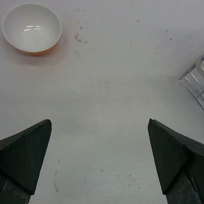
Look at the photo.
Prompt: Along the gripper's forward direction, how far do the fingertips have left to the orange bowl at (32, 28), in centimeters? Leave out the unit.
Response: 30.1

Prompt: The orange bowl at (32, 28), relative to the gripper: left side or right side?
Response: left

